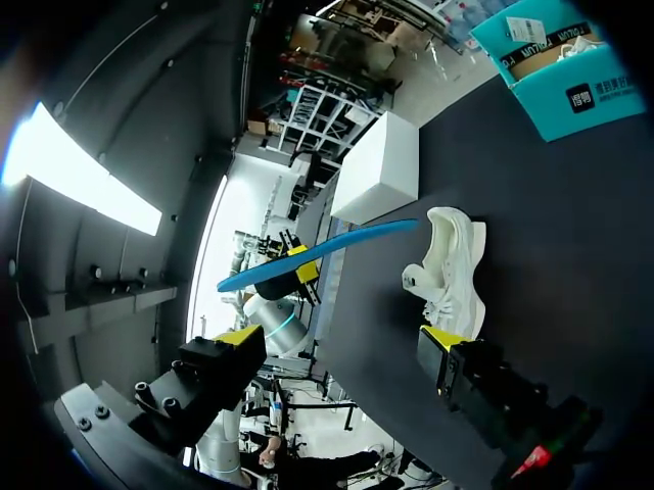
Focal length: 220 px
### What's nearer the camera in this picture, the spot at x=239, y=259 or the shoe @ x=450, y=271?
The shoe @ x=450, y=271.

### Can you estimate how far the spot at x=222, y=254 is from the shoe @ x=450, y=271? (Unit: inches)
194.6 in.

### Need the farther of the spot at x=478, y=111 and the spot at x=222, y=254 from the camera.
The spot at x=222, y=254.

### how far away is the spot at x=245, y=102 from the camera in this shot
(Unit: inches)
135.8 in.

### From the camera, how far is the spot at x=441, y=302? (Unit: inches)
12.6 in.

